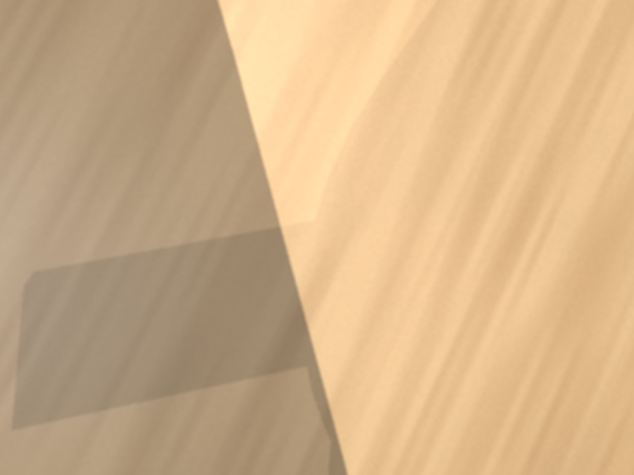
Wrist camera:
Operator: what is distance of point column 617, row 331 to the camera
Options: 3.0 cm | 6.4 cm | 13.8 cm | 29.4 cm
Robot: 13.8 cm
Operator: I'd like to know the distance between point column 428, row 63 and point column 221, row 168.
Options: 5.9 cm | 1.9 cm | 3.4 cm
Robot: 3.4 cm
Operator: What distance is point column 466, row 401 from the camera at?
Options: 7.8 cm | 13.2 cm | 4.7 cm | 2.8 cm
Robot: 13.2 cm
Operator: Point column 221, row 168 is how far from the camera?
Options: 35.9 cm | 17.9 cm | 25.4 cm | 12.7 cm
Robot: 12.7 cm
